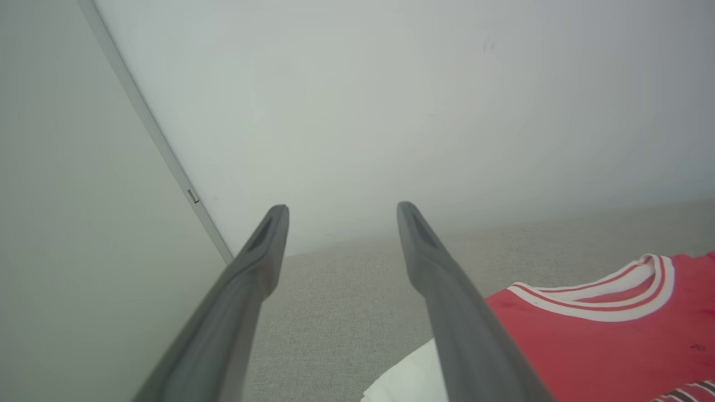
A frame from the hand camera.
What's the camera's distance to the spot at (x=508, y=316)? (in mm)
The estimated depth of the spot at (x=508, y=316) from the camera is 271 mm.
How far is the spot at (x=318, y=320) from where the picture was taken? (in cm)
The distance between the lens and the spot at (x=318, y=320) is 33.9 cm.
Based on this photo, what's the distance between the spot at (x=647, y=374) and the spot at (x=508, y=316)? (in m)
As the crow flies, the spot at (x=647, y=374) to the spot at (x=508, y=316) is 0.107 m.
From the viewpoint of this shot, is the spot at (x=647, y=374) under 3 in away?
No.
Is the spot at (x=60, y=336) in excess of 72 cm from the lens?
No.
